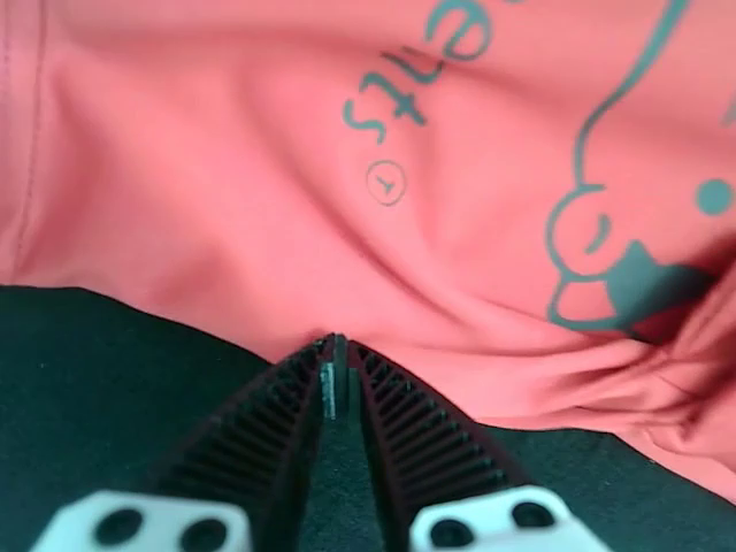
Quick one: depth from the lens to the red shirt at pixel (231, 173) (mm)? 136
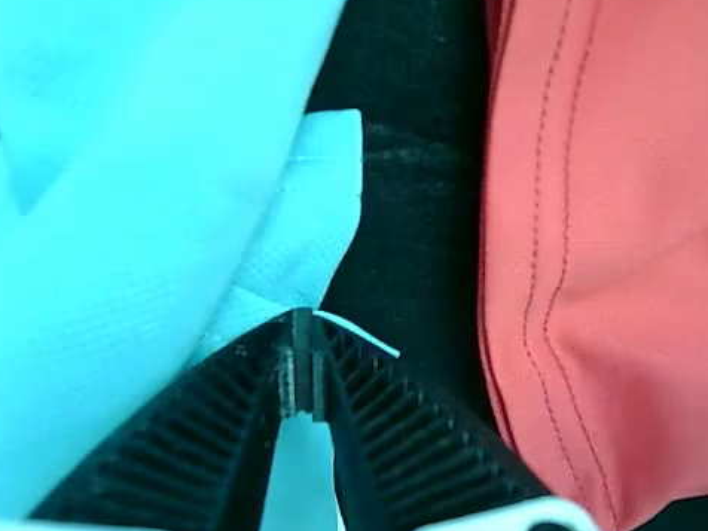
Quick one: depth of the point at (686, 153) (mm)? 155
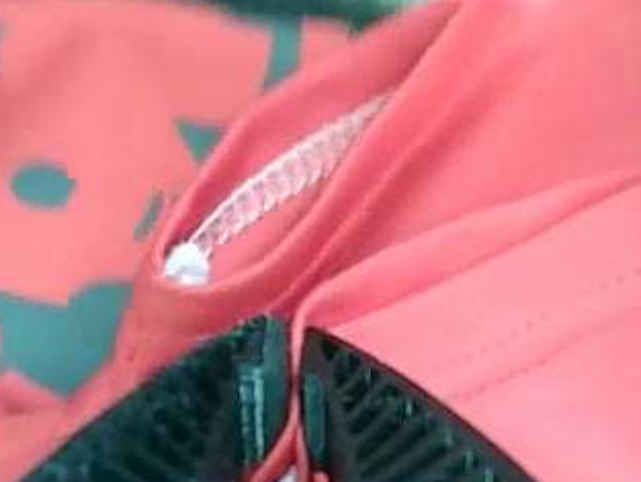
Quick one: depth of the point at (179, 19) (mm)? 152
